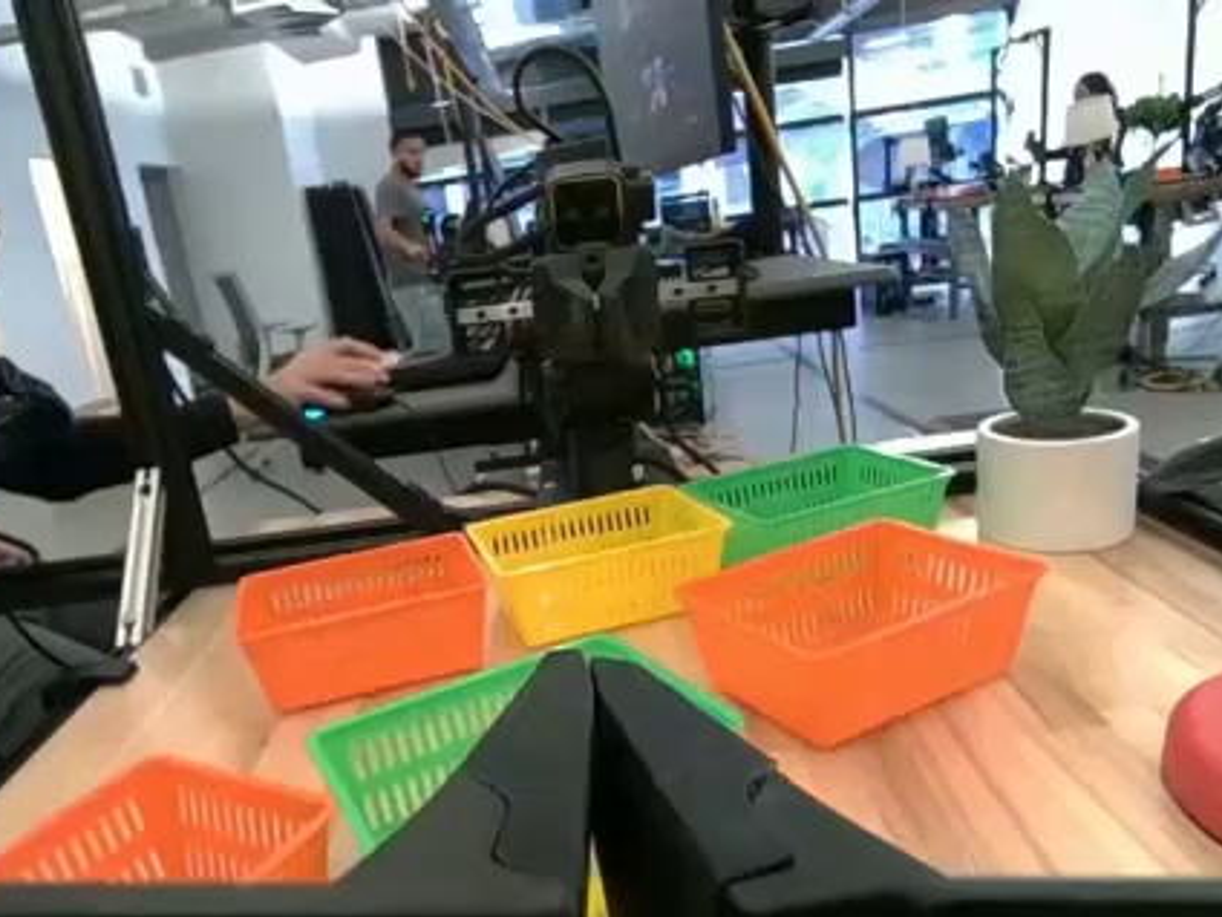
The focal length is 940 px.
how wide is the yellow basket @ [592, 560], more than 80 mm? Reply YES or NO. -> YES
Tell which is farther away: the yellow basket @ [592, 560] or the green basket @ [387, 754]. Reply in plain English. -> Of the two, the yellow basket @ [592, 560] and the green basket @ [387, 754], the farther is the yellow basket.
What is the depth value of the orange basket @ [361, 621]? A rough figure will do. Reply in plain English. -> The scene depth at the orange basket @ [361, 621] is 545 mm.
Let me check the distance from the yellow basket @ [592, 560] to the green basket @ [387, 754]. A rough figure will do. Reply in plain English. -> Measured in 3D, the distance from the yellow basket @ [592, 560] to the green basket @ [387, 754] is 207 mm.
